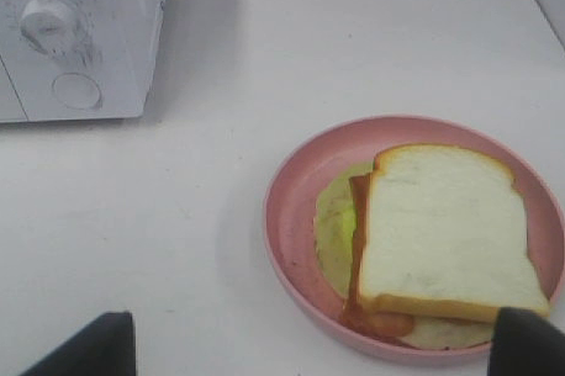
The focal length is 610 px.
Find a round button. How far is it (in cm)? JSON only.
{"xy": [75, 89], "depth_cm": 48.6}
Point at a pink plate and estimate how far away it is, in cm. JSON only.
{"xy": [350, 143], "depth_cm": 49.0}
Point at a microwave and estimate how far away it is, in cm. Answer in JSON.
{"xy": [40, 14], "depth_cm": 41.9}
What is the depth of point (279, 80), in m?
0.572
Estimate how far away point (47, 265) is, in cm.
43.3
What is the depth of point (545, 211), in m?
0.438
